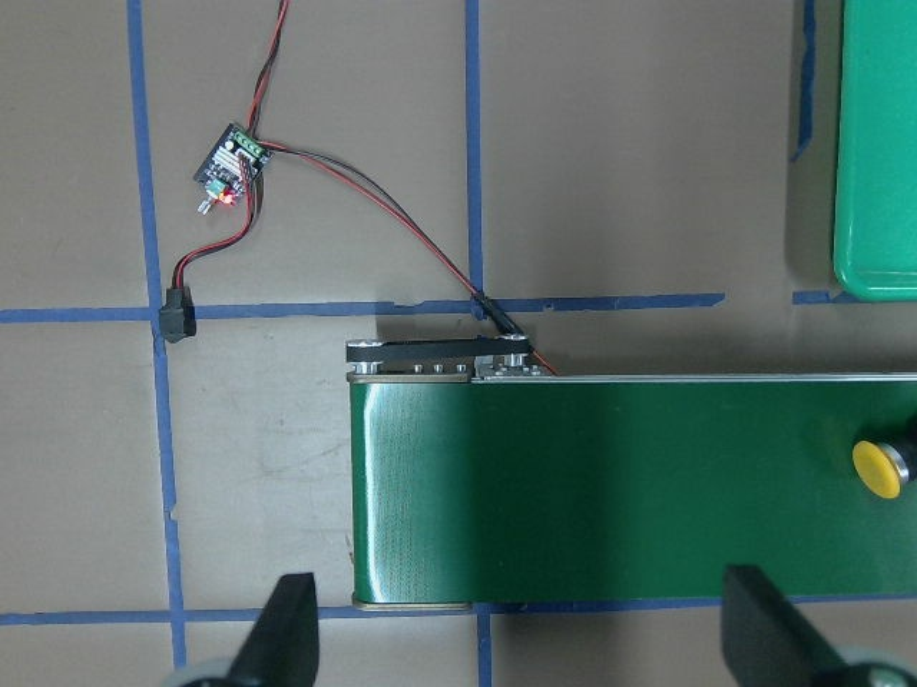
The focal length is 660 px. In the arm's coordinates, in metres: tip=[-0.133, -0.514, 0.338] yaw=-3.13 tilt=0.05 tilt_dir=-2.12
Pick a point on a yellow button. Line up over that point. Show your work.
Yellow button: pixel (877, 471)
Going straight down, the gripper lands at: (473, 405)
Offset right in the image: about 0.258 m
Offset up in the image: about -0.046 m
Image right, in the arm's axes = (cos(yaw), sin(yaw)) = (cos(-3.13), sin(-3.13)) = (-1.000, -0.012)
Image up, in the arm's axes = (-sin(yaw), cos(yaw)) = (0.012, -1.000)
Move = offset right * image right + offset up * image up = 0.258 * (-1.000, -0.012) + (-0.046) * (0.012, -1.000) = (-0.259, 0.043) m
New position = tip + move = (-0.133, -0.514) + (-0.259, 0.043) = (-0.392, -0.471) m
Length of the move = sqrt((-0.259)^2 + 0.043^2) = 0.263 m
Lined up to begin with (within 0.02 m)? 0.263 >= 0.02, so no
